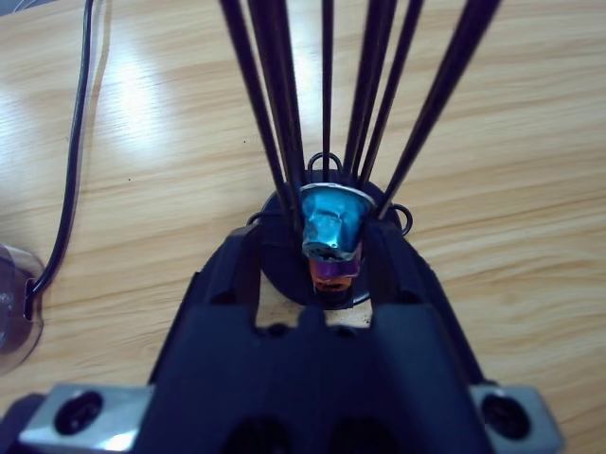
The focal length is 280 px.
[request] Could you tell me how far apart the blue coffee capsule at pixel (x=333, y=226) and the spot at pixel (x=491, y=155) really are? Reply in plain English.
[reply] About 8 inches, straight-line.
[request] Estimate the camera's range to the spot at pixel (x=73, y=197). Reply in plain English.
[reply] The depth is 9 inches.
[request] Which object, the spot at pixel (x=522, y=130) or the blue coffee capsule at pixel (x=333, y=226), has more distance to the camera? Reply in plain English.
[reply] The spot at pixel (x=522, y=130), it's more distant.
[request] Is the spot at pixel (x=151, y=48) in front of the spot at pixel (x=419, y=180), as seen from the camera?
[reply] No
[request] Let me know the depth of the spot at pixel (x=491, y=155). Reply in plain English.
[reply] The camera is 9 inches from the spot at pixel (x=491, y=155).
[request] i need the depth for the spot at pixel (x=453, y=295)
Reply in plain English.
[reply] 8 inches from the camera.
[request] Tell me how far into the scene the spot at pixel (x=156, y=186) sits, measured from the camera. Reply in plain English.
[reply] It's 9 inches away.
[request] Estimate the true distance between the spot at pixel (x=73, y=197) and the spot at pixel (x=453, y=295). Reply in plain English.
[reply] ~12 inches
